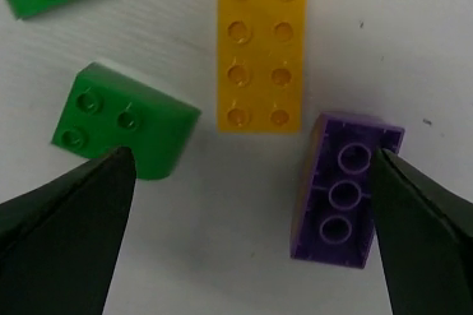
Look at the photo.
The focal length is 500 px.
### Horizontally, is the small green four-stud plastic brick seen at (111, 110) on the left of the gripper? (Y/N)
Y.

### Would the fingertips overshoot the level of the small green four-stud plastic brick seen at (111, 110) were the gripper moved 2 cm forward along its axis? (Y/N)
N.

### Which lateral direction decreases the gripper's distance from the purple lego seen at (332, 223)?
Right.

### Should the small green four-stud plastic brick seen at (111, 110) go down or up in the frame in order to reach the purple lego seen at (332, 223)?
Down.

